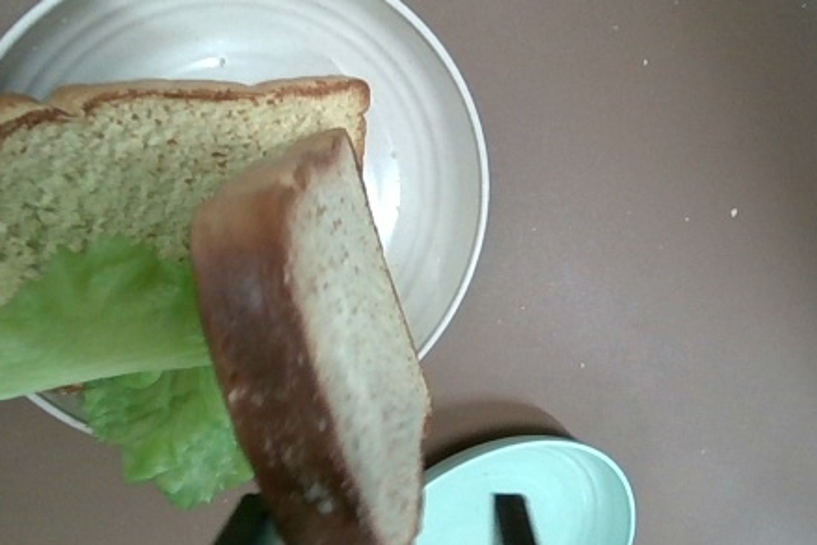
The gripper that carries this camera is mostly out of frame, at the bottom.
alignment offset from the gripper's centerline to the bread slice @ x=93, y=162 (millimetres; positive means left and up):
+98, +87
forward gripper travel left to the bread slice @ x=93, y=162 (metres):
0.075
